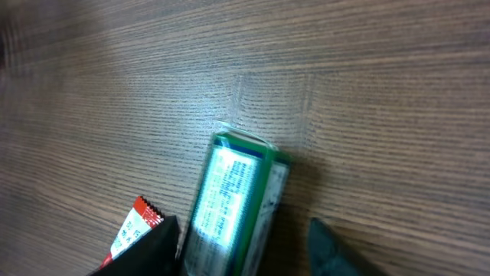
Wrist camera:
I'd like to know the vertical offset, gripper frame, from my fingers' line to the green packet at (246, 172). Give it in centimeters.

2.6cm up.

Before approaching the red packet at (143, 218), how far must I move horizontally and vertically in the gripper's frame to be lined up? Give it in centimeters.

5.5cm left / 2.7cm down.

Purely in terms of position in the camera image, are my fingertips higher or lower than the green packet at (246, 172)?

Lower.

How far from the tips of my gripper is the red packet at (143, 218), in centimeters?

7.0cm.

